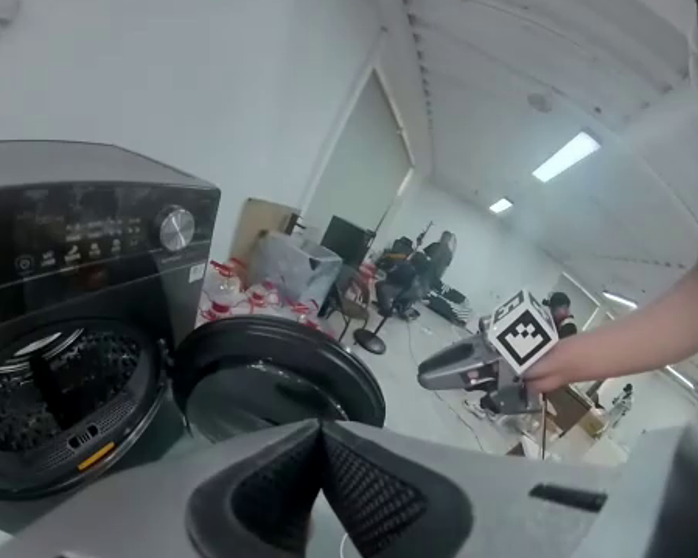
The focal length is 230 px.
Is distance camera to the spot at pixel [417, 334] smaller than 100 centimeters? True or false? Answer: false
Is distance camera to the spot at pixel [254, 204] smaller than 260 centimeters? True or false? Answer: true
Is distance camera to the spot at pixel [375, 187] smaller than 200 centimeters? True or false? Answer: false
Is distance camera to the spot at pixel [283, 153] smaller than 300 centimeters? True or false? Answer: true
